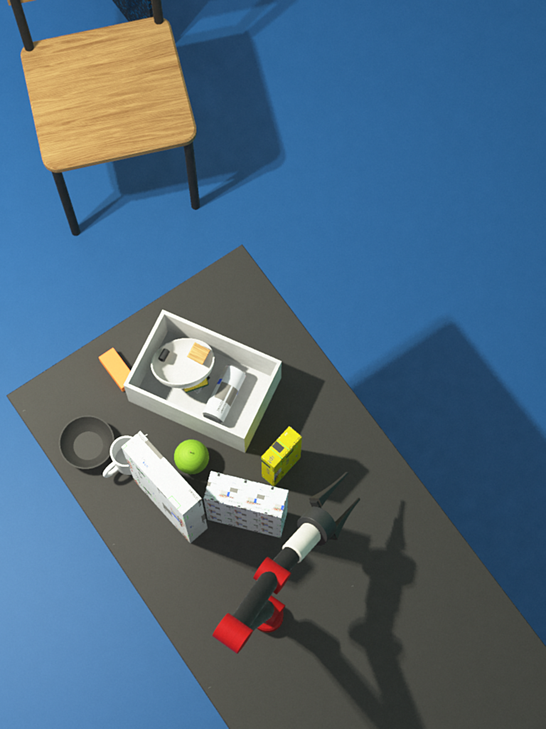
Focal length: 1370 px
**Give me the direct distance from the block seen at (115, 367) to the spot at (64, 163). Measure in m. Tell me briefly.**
Straight line: 0.86 m.

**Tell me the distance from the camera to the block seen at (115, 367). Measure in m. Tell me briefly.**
About 3.20 m from the camera.

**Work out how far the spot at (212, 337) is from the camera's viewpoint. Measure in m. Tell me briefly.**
3.15 m, roughly.

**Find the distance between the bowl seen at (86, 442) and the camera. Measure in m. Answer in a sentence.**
Its depth is about 3.17 m.

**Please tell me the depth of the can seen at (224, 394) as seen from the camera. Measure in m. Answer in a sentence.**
It's 3.15 m away.

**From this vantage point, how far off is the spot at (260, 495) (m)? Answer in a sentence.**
The depth is 2.92 m.

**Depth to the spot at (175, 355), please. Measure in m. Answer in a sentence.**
I'd estimate 3.20 m.

